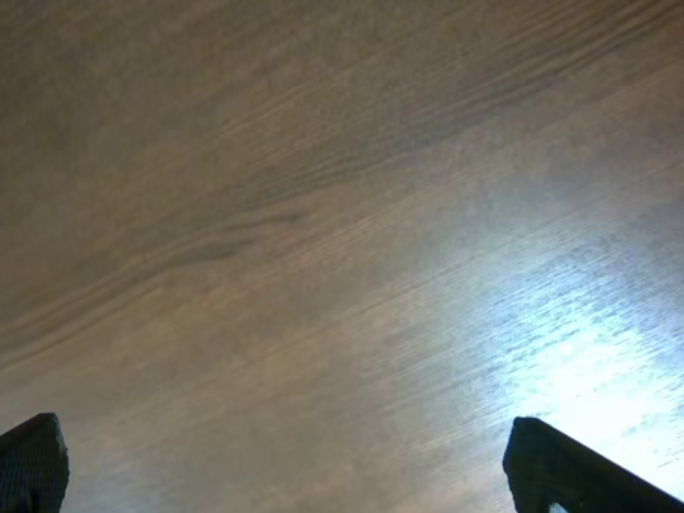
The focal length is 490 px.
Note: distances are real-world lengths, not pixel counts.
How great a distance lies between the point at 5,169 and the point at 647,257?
0.416 meters

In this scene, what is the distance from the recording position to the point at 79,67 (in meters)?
0.284

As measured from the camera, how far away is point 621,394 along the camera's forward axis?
1.159ft

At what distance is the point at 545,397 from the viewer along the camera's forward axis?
1.148 ft

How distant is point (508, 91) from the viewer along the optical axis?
30.6cm

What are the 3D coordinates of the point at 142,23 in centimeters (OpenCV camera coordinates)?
(-12.0, -14.0, 28.2)

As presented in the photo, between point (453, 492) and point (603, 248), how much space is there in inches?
7.78

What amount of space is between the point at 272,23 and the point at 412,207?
0.140 meters

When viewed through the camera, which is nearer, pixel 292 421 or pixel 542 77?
pixel 542 77

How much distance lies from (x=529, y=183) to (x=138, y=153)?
245mm

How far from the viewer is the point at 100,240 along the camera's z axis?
306mm

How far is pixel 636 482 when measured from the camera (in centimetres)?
7.2

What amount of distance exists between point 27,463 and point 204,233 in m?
0.242

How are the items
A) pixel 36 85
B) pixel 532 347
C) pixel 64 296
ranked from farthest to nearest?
pixel 532 347 > pixel 64 296 > pixel 36 85

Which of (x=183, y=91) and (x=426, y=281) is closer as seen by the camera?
(x=183, y=91)

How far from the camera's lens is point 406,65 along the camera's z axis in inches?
11.75

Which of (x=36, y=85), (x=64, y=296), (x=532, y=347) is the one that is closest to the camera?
(x=36, y=85)

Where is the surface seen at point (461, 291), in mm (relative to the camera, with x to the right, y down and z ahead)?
(77, 23, 330)

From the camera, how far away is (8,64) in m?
0.280

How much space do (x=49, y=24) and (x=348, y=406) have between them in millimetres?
310

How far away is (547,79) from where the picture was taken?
0.306 metres

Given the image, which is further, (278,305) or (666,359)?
(666,359)

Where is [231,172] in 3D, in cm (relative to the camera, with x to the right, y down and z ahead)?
(-7.0, -5.3, 30.3)
